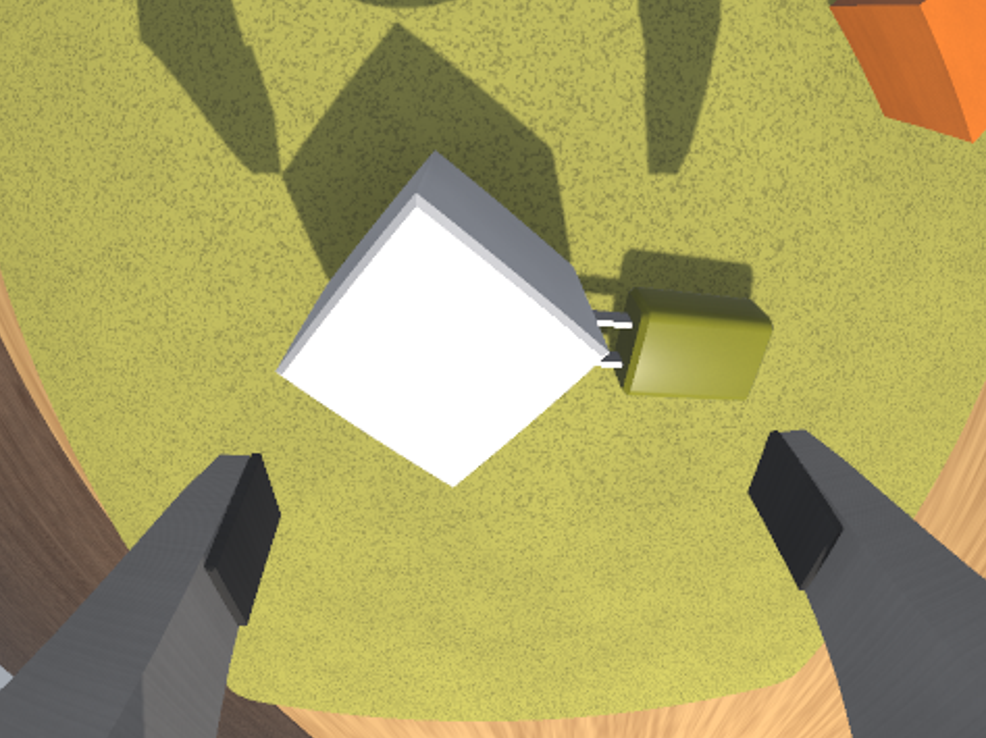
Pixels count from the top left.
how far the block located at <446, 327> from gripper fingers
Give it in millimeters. ~32 mm
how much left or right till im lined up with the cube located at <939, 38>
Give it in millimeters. right by 97 mm
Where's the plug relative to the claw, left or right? right
